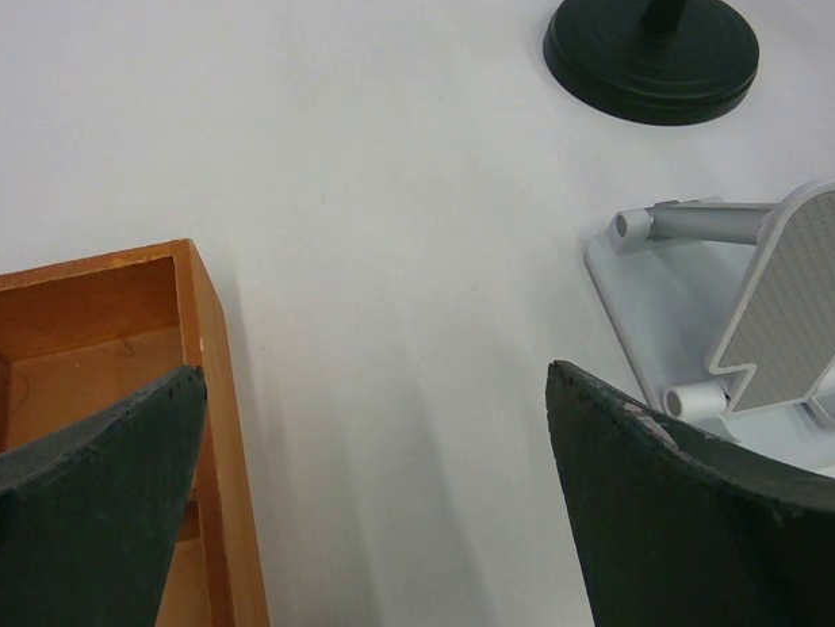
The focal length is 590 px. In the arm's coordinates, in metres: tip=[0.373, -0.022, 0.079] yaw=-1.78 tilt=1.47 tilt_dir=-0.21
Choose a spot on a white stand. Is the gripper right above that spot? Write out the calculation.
White stand: at (801, 302)
Where the gripper would land: (385, 466)
Offset right in the picture ≈ 0.121 m
Offset up in the picture ≈ 0.023 m
Picture right, in the arm's axes = (cos(yaw), sin(yaw)) = (cos(-1.78), sin(-1.78)) = (-0.208, -0.978)
Picture up, in the arm's axes = (-sin(yaw), cos(yaw)) = (0.978, -0.208)
Move = offset right * picture right + offset up * picture up = 0.121 * (-0.208, -0.978) + 0.023 * (0.978, -0.208) = (-0.003, -0.123) m
Goal = tip + move = (0.373, -0.022) + (-0.003, -0.123) = (0.370, -0.145) m
Distance to move = sqrt((-0.003)^2 + (-0.123)^2) = 0.123 m
Lined up (within 0.02 m)? 0.123 >= 0.02, so no
